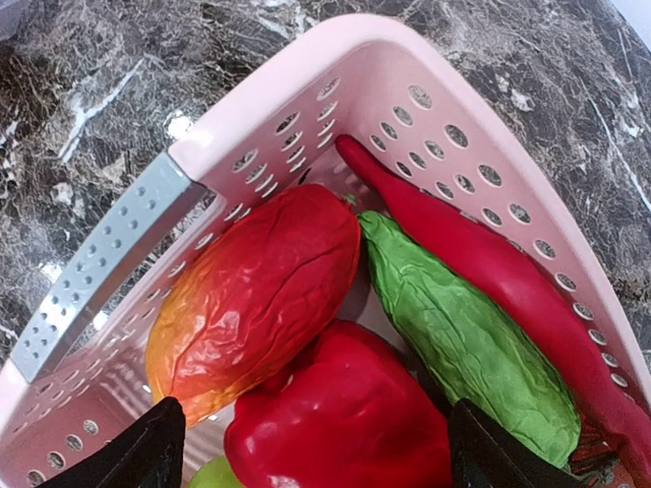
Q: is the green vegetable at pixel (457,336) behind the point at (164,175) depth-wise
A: yes
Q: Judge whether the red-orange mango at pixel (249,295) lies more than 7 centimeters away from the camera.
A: yes
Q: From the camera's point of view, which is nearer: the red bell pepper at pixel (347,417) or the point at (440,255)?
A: Between the red bell pepper at pixel (347,417) and the point at (440,255), the one closer to the camera is the red bell pepper at pixel (347,417).
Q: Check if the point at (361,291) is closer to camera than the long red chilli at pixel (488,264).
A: no
